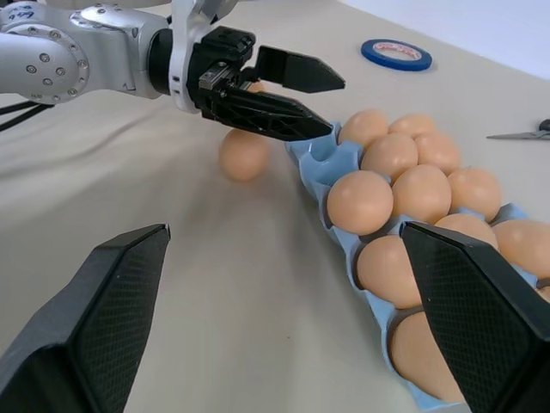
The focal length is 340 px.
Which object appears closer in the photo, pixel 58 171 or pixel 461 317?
pixel 461 317

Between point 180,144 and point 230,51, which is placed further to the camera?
point 180,144

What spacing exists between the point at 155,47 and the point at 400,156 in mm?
190

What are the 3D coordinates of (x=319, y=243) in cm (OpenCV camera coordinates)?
(3.7, 2.7, 25.4)

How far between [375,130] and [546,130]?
28.1 centimetres

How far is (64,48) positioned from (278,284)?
20.5cm

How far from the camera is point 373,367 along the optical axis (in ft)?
0.617

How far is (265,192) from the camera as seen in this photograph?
289 mm

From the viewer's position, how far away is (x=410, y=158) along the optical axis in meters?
0.249

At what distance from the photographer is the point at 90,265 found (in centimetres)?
7.0

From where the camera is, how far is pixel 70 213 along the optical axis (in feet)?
0.842

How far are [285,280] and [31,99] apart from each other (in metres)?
0.213

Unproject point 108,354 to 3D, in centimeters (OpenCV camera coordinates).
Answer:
(-3.1, 2.8, 6.4)

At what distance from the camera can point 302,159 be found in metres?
0.272

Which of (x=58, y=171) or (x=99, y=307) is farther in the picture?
(x=58, y=171)

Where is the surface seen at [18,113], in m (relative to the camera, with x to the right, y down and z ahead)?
(-0.242, -0.090, 0.321)

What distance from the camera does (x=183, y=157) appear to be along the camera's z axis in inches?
12.44

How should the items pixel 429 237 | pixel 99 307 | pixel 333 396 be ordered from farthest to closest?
pixel 333 396 → pixel 429 237 → pixel 99 307

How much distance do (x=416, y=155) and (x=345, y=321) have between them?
133mm

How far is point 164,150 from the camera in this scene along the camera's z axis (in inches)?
12.67

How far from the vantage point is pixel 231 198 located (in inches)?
11.09

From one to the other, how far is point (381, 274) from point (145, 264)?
0.137 m

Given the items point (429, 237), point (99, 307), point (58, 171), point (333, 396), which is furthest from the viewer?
point (58, 171)
